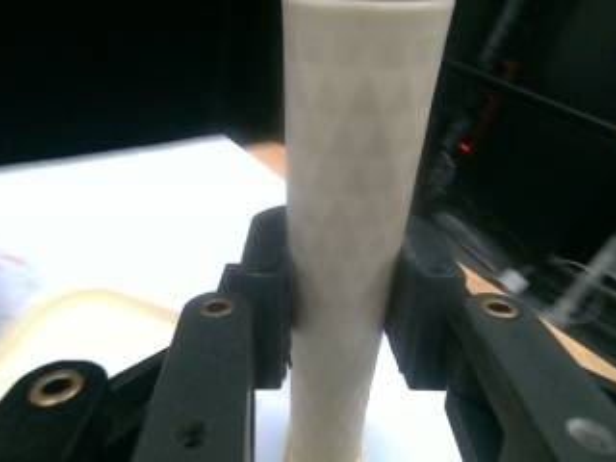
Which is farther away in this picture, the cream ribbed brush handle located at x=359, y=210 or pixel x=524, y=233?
pixel x=524, y=233
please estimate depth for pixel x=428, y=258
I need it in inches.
3.2 inches
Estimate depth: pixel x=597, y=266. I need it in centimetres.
136.0 centimetres
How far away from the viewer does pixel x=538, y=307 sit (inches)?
60.7 inches
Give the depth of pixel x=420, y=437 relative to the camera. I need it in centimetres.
25.5 centimetres
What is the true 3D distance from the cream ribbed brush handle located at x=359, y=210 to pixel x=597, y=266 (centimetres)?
159.0 centimetres
